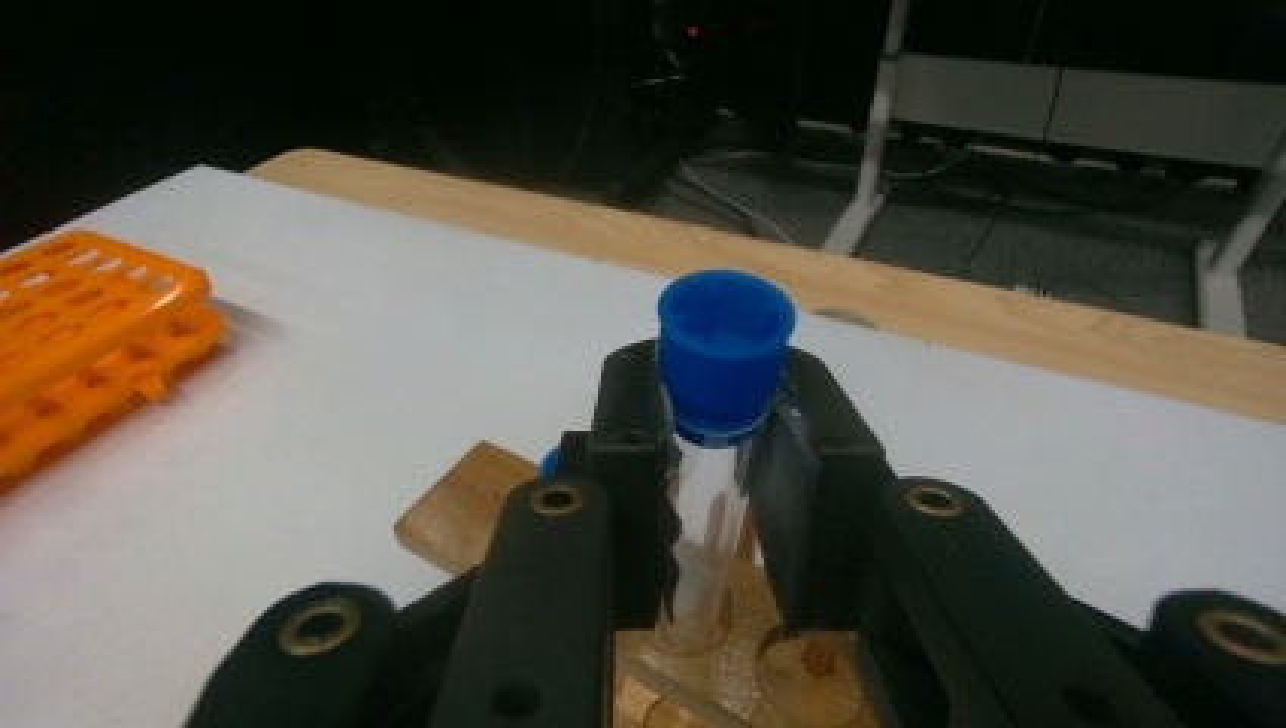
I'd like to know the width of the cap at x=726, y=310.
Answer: Maybe 1.3 cm.
